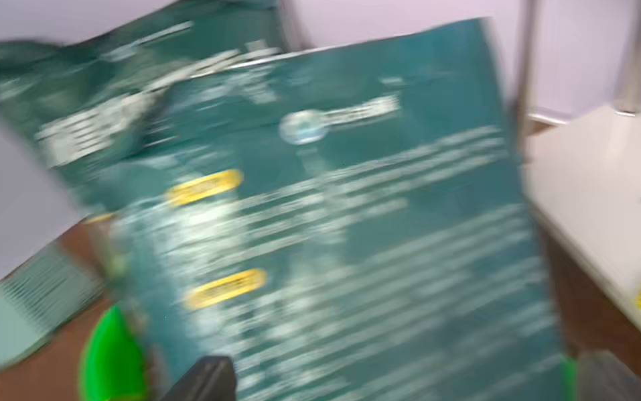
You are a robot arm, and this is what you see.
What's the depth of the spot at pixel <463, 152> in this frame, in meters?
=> Maybe 0.244 meters.
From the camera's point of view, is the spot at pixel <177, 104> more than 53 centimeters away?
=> nope
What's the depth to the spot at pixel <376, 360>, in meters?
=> 0.235 meters or so.
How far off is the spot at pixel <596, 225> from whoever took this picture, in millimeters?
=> That's 395 millimeters.
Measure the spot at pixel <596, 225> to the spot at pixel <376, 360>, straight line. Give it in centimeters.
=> Around 28.1 centimeters.
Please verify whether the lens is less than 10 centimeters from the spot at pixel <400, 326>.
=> nope
